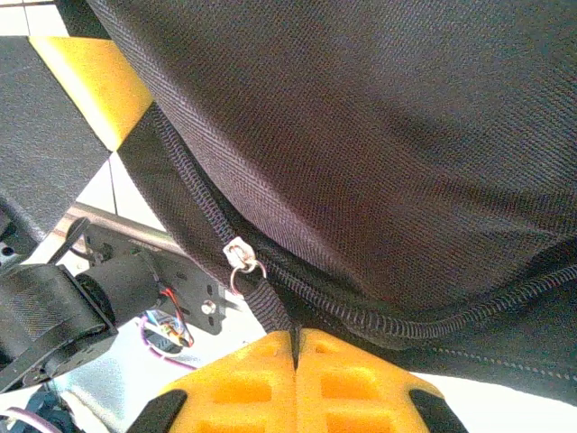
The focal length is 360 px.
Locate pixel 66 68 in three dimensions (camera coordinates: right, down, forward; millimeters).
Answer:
(-62, -43, 99)

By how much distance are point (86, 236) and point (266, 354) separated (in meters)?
0.397

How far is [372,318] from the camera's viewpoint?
9.6 centimetres

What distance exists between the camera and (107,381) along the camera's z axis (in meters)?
0.524

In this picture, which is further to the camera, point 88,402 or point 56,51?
point 88,402

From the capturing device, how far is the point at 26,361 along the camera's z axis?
9.69 inches

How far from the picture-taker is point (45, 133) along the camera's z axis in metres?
0.101

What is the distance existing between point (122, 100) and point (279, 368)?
0.094 metres

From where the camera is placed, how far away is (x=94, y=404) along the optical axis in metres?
0.580

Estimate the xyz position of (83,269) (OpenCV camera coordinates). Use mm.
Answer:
(-252, 60, 434)

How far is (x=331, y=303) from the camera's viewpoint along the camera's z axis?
9.9cm

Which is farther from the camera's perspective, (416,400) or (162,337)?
(162,337)

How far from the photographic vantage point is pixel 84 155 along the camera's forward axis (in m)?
0.108

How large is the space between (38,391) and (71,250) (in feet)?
1.270

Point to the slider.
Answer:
[242,257]

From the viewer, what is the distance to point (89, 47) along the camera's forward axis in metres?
0.105

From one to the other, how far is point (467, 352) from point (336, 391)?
0.050 metres
